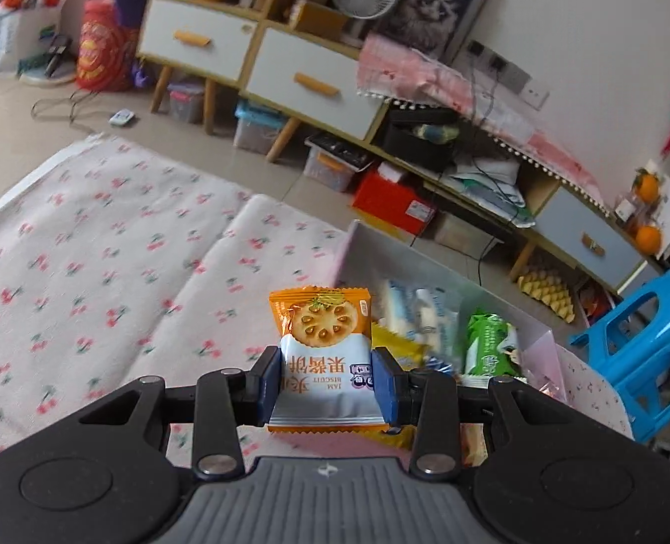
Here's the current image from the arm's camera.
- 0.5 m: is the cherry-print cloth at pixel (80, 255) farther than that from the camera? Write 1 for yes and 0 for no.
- 0
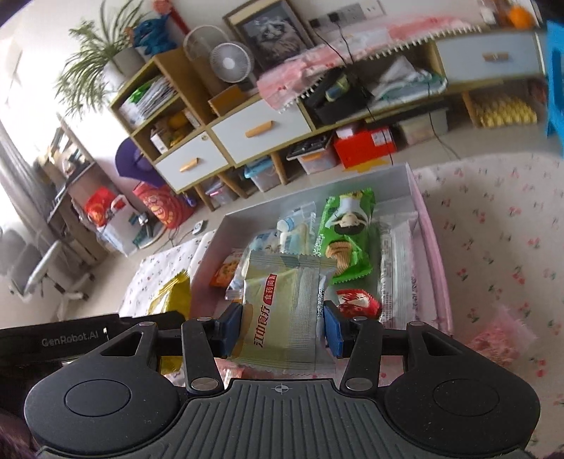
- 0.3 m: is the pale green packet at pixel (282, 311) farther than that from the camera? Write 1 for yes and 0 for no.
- 0
